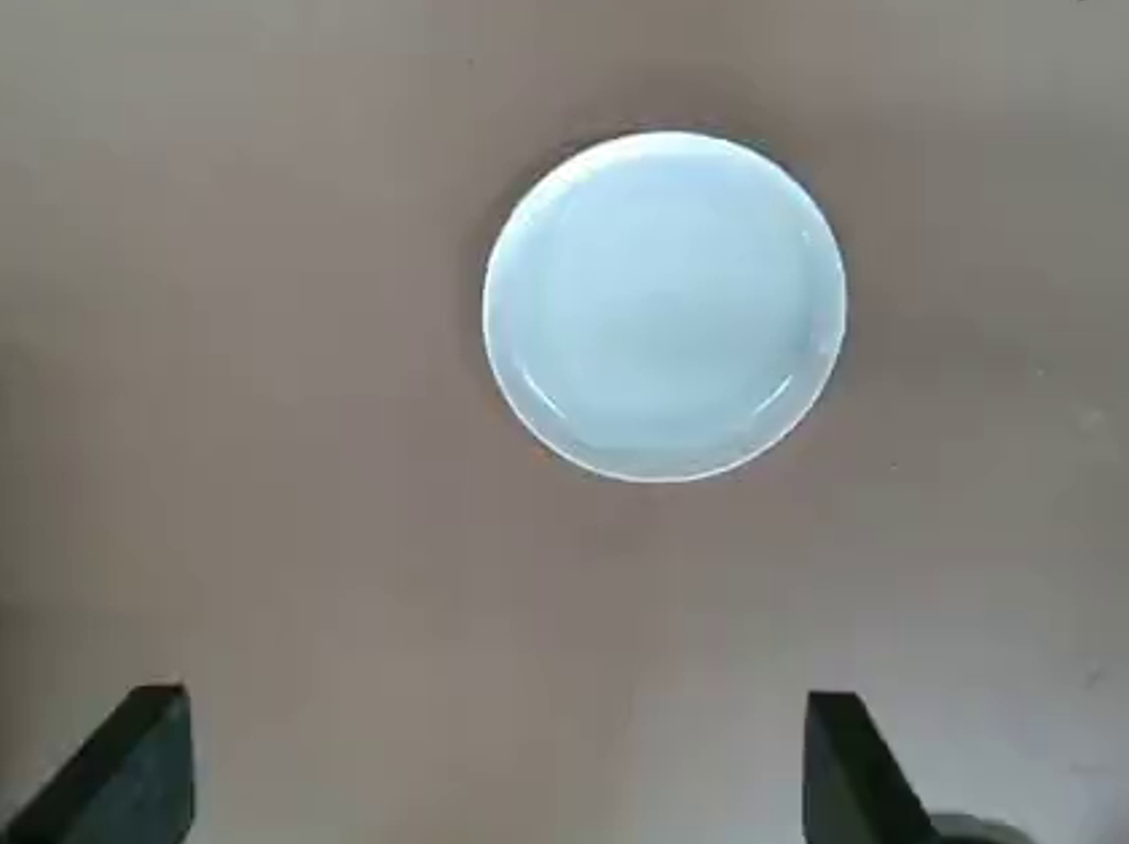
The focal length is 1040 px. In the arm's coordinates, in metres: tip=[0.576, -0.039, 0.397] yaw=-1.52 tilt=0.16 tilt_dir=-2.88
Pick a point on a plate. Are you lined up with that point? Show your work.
Plate: pixel (666, 279)
Where the gripper would land: (529, 250)
Gap right in the image: about 0.070 m
Gap up in the image: about -0.018 m
Image right, in the arm's axes = (cos(yaw), sin(yaw)) = (cos(-1.52), sin(-1.52)) = (0.051, -0.999)
Image up, in the arm's axes = (-sin(yaw), cos(yaw)) = (0.999, 0.051)
Move = gap right * image right + gap up * image up = 0.070 * (0.051, -0.999) + (-0.018) * (0.999, 0.051) = (-0.014, -0.071) m
Goal = tip + move = (0.576, -0.039) + (-0.014, -0.071) = (0.562, -0.110) m
Distance to move = sqrt((-0.014)^2 + (-0.071)^2) = 0.072 m
Lined up (within 0.02 m)? 0.072 >= 0.02, so no
